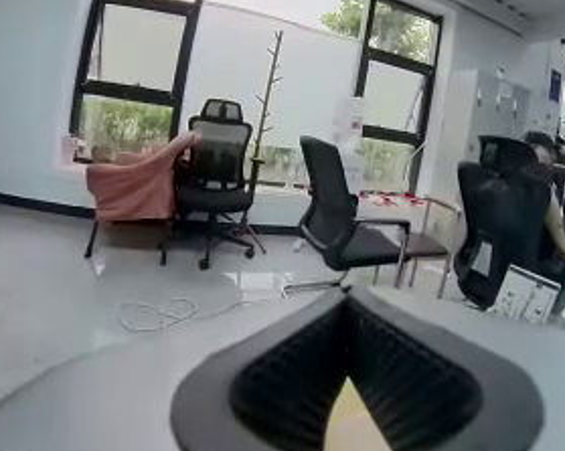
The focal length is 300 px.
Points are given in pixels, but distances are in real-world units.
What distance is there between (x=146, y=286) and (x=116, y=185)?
0.646 m

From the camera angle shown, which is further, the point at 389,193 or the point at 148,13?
the point at 389,193

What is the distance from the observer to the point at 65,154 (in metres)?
2.474

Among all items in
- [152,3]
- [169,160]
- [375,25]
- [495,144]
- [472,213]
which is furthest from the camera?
[375,25]

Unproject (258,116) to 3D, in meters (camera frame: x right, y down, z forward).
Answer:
(-0.252, -1.019, 2.771)

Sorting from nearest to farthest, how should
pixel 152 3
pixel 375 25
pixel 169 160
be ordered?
pixel 169 160, pixel 152 3, pixel 375 25

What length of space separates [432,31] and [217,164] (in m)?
2.860

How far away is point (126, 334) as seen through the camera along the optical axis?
56.87 inches

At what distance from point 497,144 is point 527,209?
12.50 inches

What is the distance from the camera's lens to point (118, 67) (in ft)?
8.023

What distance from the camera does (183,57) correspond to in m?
2.445

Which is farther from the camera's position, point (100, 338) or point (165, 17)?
point (165, 17)

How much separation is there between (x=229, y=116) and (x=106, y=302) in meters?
1.641

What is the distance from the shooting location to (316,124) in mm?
2894

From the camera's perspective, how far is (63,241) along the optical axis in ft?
6.885

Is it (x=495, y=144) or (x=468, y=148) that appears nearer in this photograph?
(x=495, y=144)

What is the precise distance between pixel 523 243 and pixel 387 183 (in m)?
2.302

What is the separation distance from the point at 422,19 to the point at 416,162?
174.0cm

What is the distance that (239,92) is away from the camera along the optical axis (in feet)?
8.733

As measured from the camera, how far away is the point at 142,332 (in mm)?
1473

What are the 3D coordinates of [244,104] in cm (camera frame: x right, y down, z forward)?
(-38.7, -111.5, 270.9)

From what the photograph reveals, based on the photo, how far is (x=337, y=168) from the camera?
1.291m

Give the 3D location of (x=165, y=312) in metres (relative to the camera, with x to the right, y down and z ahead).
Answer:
(-0.619, 0.473, 1.654)
